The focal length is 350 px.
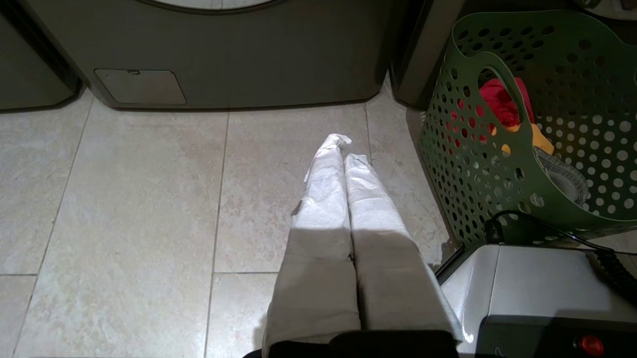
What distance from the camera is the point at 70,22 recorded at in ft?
1.864

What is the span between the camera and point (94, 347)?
0.590m

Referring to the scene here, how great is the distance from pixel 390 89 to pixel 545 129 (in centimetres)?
34.5

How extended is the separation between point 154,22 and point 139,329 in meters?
0.531

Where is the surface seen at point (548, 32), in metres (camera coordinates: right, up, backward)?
(0.401, 0.257, -0.616)

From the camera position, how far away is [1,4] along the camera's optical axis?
0.576 metres

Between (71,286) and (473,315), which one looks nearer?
(473,315)

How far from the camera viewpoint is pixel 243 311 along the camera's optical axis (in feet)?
2.066

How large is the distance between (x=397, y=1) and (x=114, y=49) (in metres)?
0.511

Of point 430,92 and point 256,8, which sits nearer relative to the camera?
point 256,8

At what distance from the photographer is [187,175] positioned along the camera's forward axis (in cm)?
74.0

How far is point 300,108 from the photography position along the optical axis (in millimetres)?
828

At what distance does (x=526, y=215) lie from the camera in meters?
0.473

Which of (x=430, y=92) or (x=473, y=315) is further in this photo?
(x=430, y=92)

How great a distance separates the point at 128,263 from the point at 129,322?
0.107m

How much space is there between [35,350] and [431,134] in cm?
81.0

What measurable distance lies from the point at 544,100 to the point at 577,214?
369 millimetres

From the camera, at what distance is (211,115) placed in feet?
2.650

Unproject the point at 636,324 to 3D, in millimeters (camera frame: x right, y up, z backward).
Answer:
(375, -172, -421)

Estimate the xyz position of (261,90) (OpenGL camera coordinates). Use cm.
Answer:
(-12.3, 19.2, -75.0)

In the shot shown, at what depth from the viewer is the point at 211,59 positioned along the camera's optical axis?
0.658 meters
